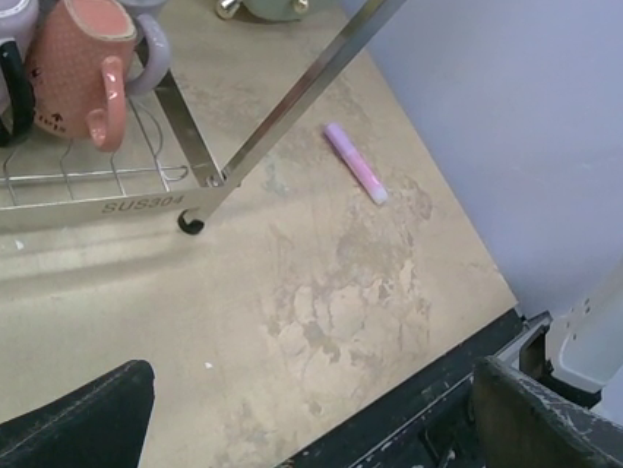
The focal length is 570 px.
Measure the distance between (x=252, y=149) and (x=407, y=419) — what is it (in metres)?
0.317

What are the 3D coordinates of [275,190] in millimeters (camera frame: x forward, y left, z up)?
(620, 38, 45)

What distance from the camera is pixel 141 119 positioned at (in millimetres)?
554

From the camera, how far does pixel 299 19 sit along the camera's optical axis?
838 millimetres

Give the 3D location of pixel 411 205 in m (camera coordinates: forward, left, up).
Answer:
(0.775, -0.137, 0.038)

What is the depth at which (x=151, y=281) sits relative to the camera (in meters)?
0.469

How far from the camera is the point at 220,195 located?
0.490 meters

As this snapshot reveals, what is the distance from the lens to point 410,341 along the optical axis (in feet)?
2.066

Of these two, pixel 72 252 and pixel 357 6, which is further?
pixel 357 6

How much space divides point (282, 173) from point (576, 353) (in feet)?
1.161

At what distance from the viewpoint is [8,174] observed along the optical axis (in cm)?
44.2

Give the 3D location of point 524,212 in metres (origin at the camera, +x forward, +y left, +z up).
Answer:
(0.834, -0.317, 0.031)

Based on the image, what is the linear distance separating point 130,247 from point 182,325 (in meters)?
0.076

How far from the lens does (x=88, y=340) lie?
41.3cm

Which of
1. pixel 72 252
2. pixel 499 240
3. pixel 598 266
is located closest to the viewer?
pixel 72 252

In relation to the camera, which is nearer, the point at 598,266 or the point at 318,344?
the point at 318,344

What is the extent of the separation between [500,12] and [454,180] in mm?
250

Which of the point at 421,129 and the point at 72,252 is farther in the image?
the point at 421,129

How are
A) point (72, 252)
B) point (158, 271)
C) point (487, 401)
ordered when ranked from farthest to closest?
point (158, 271) → point (72, 252) → point (487, 401)

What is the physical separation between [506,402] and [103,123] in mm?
374

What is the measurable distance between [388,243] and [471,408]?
218mm

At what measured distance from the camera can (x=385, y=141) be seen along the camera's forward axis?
820mm

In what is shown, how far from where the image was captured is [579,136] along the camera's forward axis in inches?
30.11
